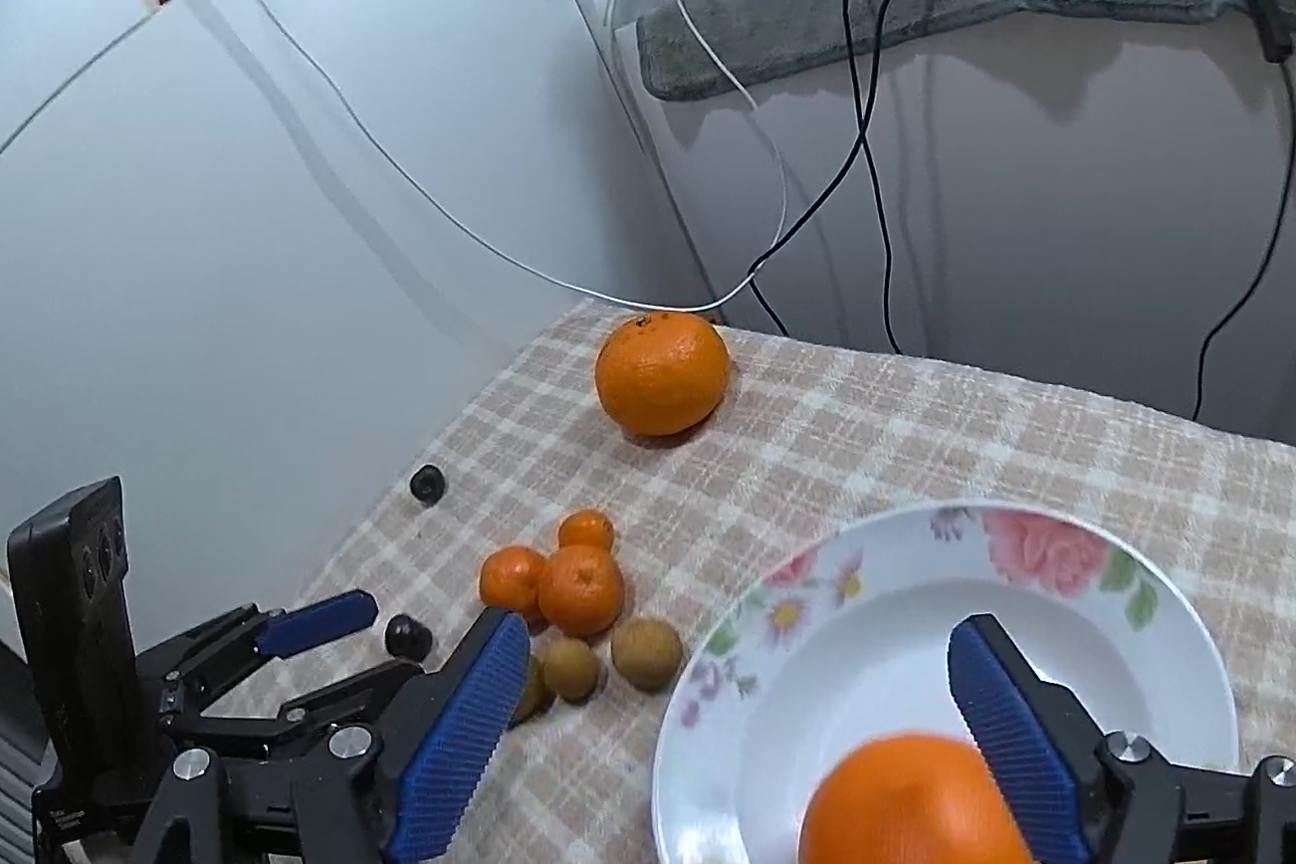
**Question:** Checking: how far is the white flowered plate at column 826, row 659 from the dull olive-brown round fruit at column 649, row 650?
A) 3 cm B) 14 cm C) 28 cm D) 7 cm
**Answer:** D) 7 cm

**Question:** Does the orange at column 666, row 362 fit in 10 cm of space side to side?
A) Yes B) No
**Answer:** A) Yes

**Question:** For this photo, is the dull olive-brown round fruit at column 649, row 650 or the orange at column 666, row 362 closer to the camera?
A) the dull olive-brown round fruit B) the orange
**Answer:** A) the dull olive-brown round fruit

